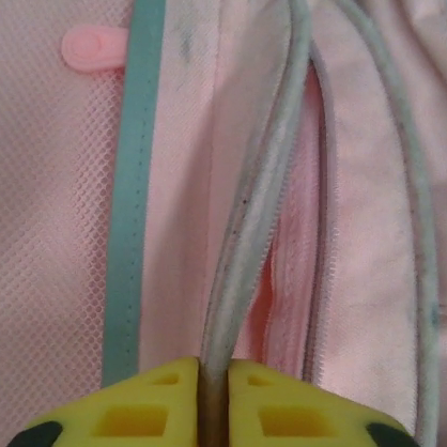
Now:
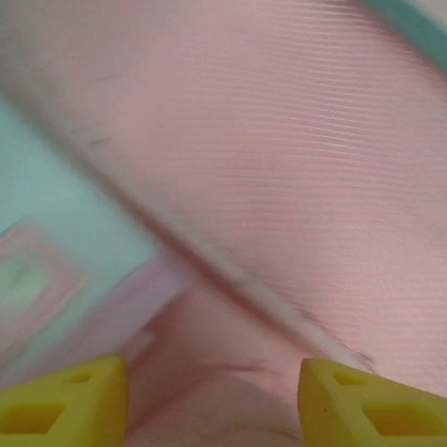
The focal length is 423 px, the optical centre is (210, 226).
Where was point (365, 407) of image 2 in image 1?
on the gripper
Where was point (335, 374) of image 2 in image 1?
on the gripper
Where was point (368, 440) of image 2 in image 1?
on the gripper
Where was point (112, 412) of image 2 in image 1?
on the gripper
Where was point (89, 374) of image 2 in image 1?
on the gripper
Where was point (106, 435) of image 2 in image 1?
on the gripper
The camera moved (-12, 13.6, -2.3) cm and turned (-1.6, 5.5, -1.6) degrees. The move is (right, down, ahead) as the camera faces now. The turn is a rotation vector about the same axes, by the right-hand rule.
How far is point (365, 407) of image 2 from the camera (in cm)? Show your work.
Match in image 1: it moves with the camera, so can't triangulate
Depth: about 7.0 cm
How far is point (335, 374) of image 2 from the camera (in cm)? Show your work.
Match in image 1: it moves with the camera, so can't triangulate
Depth: about 8.2 cm
